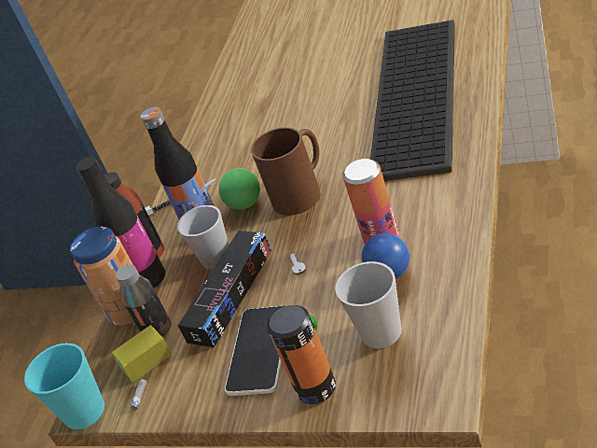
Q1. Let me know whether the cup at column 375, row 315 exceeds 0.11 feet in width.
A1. yes

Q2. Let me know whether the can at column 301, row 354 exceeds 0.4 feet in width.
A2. no

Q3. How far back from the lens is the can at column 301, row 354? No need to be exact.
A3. approximately 4 feet

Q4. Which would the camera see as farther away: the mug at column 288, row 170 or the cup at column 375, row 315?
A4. the mug

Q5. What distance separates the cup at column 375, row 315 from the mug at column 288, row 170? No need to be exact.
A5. approximately 1 foot

